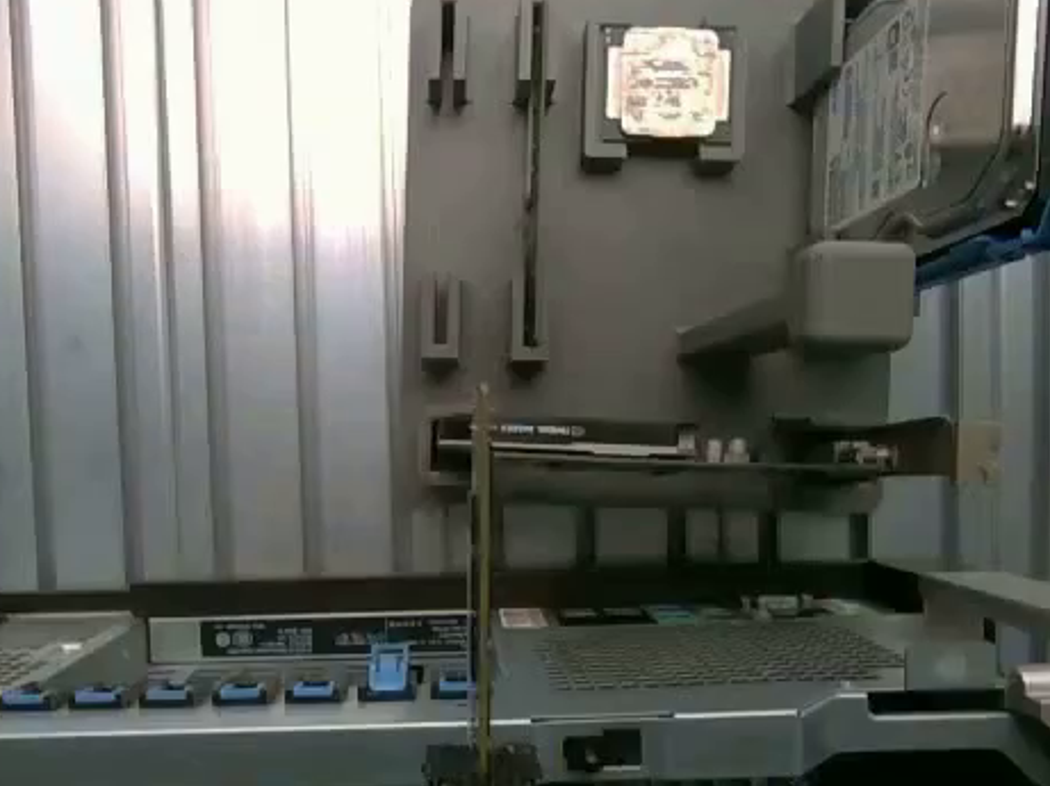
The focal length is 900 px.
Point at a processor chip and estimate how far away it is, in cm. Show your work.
Pixel: (663, 71)
Edge pixels: (609, 83), (727, 83)
Size in the image = 727 - 609 = 118 px
Actual size ≈ 4.8 cm
Distance = focal length · actual size / size in the image = 900 · 4.8 / 118 = 36.6 cm
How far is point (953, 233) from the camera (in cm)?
25.5
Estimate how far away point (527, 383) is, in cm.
37.0
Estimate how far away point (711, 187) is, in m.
0.365
